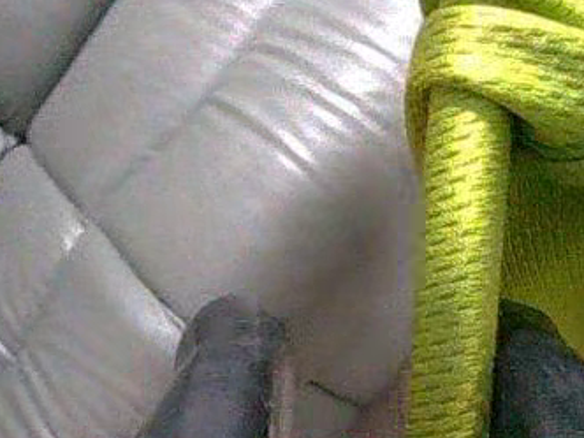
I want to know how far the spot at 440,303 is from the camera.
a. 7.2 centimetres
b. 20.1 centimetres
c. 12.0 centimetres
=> a.
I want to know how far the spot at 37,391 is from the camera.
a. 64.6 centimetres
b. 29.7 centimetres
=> a.
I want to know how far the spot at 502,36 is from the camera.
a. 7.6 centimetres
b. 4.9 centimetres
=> a.
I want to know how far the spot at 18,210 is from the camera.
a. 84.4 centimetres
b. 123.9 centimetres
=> a.
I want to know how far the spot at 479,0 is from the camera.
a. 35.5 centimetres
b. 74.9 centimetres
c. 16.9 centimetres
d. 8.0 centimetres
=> d.
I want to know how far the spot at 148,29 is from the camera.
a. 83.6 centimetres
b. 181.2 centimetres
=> a.
